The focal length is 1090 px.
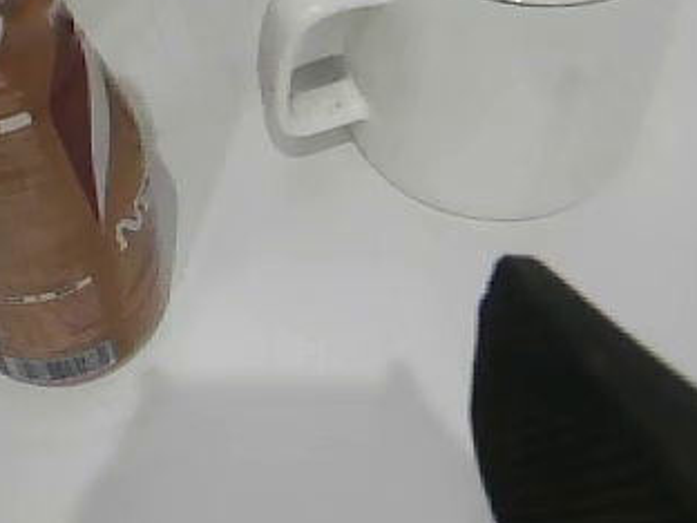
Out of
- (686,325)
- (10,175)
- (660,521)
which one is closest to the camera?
(660,521)

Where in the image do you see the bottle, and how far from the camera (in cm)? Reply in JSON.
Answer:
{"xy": [14, 164], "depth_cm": 20.3}

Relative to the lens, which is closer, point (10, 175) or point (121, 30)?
point (10, 175)

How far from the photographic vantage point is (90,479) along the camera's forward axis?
261mm

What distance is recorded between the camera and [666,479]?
8.4 cm

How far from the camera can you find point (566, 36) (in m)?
0.251

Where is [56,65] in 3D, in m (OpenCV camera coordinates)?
(-0.054, -0.036, 0.197)

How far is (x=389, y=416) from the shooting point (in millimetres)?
273

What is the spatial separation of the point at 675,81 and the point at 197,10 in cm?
14.6

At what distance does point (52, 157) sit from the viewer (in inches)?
8.14

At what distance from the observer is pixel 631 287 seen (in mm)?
296

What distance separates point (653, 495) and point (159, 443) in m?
0.194

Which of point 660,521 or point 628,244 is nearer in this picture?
point 660,521

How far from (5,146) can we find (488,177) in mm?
133

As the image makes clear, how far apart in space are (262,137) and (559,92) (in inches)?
3.57

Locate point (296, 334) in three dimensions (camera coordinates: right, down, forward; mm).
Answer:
(-13, 18, 283)

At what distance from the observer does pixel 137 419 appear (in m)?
0.269

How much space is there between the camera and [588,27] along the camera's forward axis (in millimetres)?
249
